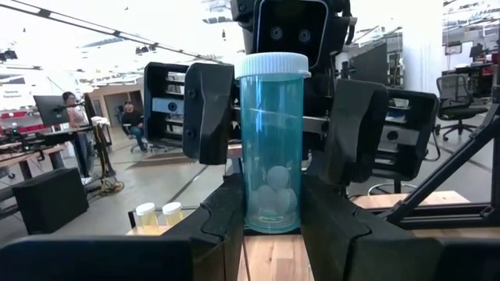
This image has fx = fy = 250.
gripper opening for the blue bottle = 2.1 cm
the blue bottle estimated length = 6.3 cm
